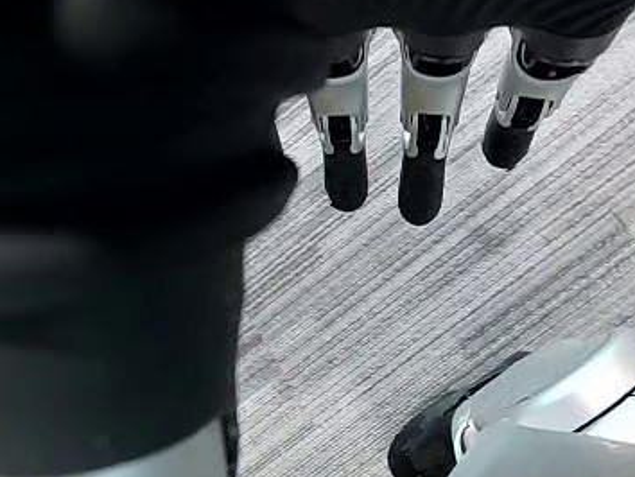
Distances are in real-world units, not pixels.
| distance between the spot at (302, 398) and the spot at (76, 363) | 56 cm. |
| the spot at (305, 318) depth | 60 cm. |
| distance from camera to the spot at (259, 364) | 61 cm. |
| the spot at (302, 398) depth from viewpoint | 59 cm. |
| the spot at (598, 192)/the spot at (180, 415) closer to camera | The spot at (180, 415). |
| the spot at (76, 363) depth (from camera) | 5 cm. |
